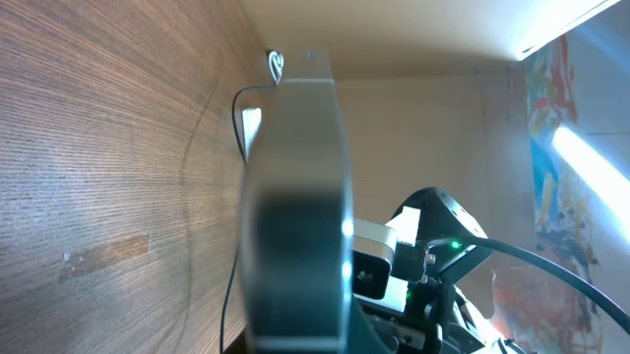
Can you tell if pixel x=480, y=38 is more than 48 cm away from the camera?
a) Yes b) No
Answer:
a
Can you tell if pixel x=512, y=66 is more than 40 cm away from the camera?
a) Yes b) No
Answer:
a
Can you tell if pixel x=597, y=330 is more than 110 cm away from the camera?
a) Yes b) No
Answer:
a
